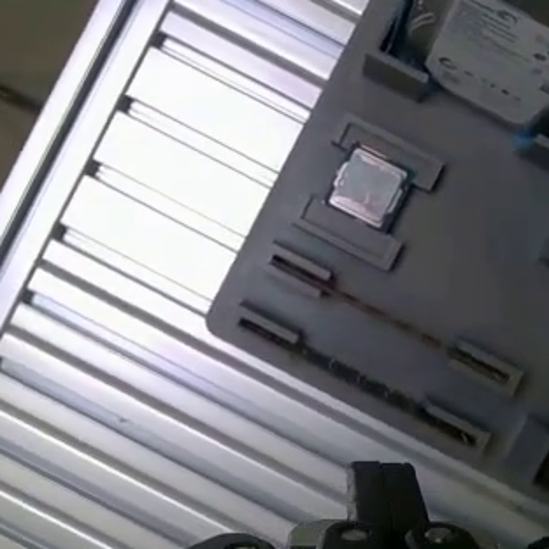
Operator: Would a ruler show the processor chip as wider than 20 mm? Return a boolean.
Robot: True
